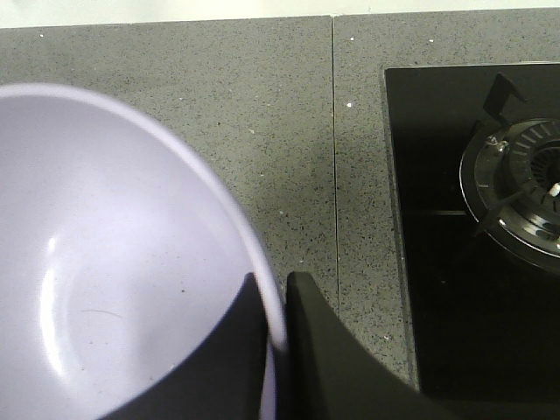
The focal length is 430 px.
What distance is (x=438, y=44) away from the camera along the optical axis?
1.742ft

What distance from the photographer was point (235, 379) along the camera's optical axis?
0.07m

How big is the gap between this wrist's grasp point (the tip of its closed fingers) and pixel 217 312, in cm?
3.8

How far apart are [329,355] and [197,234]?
3.30 inches

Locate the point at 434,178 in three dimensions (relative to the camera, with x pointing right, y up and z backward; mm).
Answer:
(151, 16, -428)

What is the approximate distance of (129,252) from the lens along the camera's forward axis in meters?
0.16

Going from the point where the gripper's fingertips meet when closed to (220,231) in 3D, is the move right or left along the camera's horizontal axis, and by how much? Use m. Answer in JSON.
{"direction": "left", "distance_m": 0.020}

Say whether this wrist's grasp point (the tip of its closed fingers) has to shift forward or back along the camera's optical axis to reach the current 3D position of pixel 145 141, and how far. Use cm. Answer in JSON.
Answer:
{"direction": "forward", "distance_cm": 1.9}

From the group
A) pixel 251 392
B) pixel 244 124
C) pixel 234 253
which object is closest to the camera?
pixel 251 392

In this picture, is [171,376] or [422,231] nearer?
[171,376]

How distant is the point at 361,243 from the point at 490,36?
1.052ft

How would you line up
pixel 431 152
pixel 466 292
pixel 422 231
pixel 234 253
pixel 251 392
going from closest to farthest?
pixel 251 392 < pixel 234 253 < pixel 466 292 < pixel 422 231 < pixel 431 152

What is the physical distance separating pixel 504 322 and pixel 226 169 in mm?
292

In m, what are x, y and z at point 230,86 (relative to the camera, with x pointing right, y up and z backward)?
(-0.060, 0.132, -0.527)

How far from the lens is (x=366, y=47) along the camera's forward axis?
54.0 cm

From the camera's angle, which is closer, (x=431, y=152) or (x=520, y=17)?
(x=431, y=152)

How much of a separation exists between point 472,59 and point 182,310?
48.5 centimetres

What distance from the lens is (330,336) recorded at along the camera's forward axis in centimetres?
8.4

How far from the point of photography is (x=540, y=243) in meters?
0.38

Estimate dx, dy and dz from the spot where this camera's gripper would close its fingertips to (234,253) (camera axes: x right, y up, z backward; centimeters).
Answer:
(-1.5, 1.1, -2.3)

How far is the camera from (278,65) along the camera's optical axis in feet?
1.77

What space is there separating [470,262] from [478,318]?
0.05 meters

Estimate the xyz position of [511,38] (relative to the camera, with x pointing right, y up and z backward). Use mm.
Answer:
(275, 186, -524)

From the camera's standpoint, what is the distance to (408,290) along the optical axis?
376mm

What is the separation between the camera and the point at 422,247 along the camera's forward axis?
39.3 cm

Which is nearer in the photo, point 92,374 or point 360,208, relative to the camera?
point 92,374

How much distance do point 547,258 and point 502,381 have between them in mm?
113
